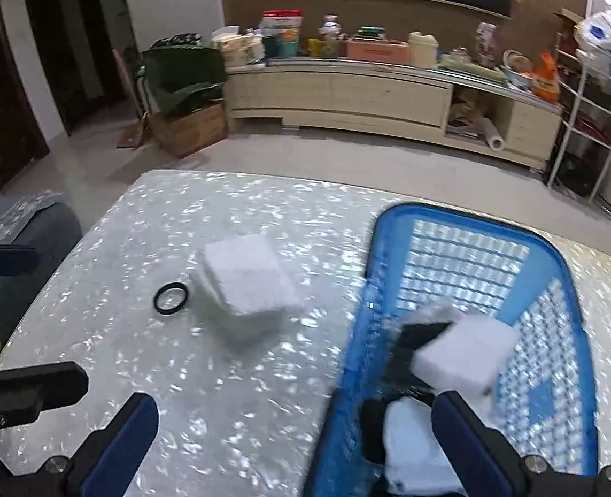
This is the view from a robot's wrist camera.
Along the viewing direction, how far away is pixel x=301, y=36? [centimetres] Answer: roughly 144.4 centimetres
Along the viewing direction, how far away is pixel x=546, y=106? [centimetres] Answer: roughly 113.6 centimetres
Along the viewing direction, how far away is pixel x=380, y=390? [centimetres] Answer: roughly 27.1 centimetres
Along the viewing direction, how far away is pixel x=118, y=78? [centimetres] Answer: roughly 273.4 centimetres
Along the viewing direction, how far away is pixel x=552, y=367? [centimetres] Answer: roughly 19.5 centimetres
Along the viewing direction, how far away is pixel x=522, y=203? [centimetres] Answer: roughly 122.7 centimetres
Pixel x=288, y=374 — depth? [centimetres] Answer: roughly 30.4 centimetres
